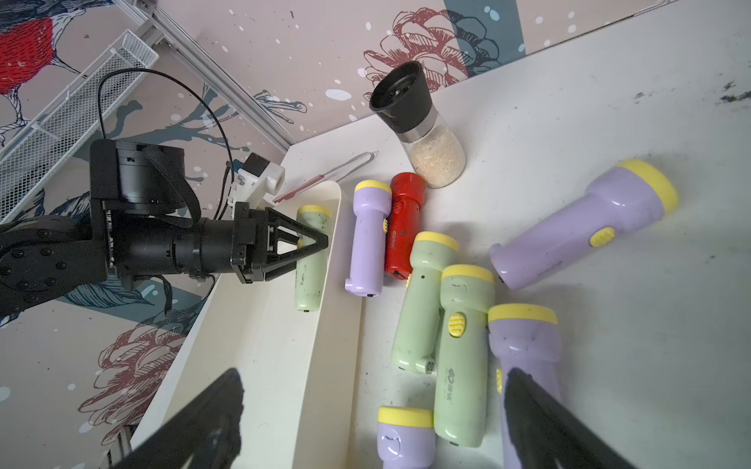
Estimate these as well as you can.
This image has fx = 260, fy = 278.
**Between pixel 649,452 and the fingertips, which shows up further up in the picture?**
The fingertips

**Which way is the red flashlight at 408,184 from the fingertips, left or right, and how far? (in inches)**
Right 1.6 inches

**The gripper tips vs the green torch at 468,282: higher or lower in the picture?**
Lower

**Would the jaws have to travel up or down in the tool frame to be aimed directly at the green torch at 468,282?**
Down

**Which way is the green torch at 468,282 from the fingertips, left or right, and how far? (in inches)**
Right 3.0 inches

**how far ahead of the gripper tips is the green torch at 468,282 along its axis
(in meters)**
Roughly 0.116 meters

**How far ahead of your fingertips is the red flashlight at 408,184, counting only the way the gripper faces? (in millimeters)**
Roughly 251 millimeters

